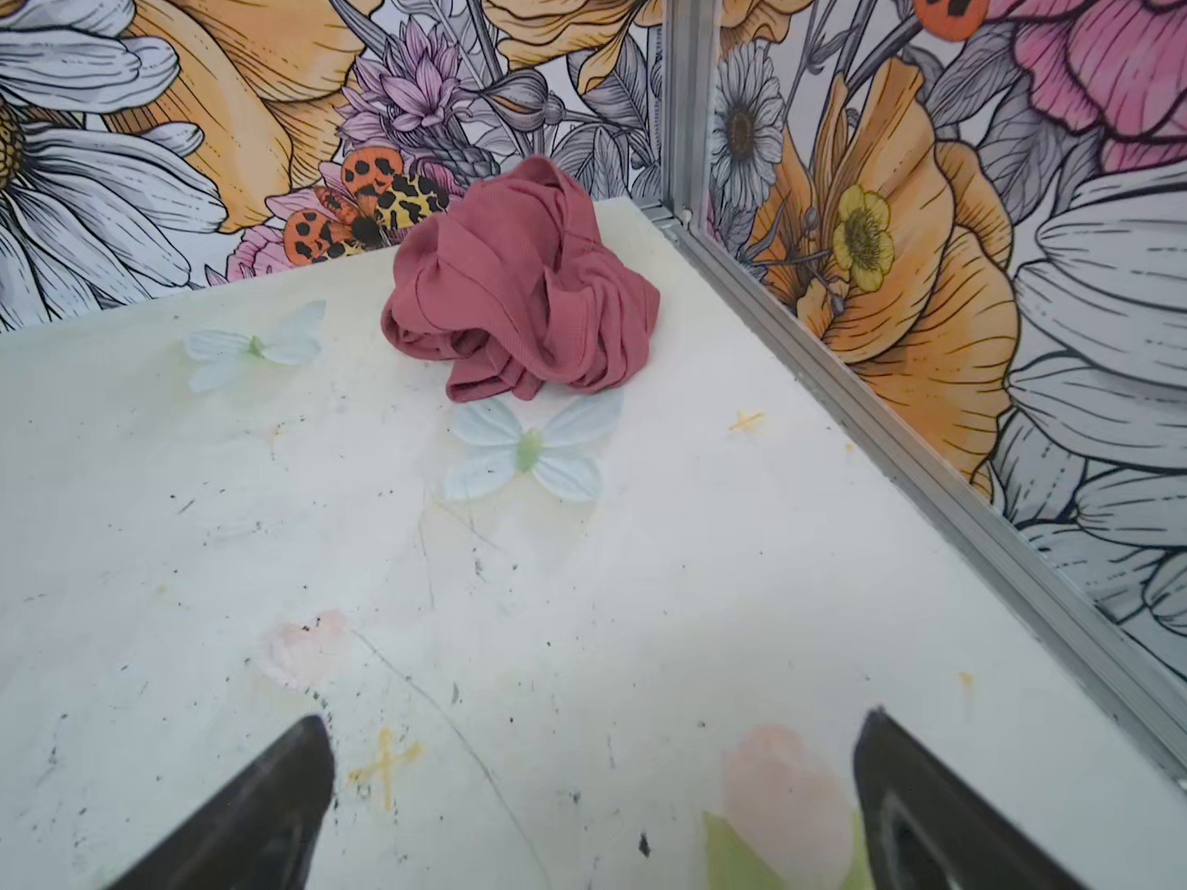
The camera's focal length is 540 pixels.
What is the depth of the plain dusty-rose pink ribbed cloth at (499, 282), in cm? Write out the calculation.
Real span ≈ 12.0 cm
Edge pixels: (448, 212), (575, 388)
Apparent span = √((575 − 448)² + (388 − 212)²) = 217 px
Depth = focal length × real span ÷ apparent span = 540 × 12.0 ÷ 217 = 29.9 cm
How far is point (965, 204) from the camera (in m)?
0.284
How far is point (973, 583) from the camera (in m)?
0.230
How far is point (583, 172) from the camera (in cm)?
54.1
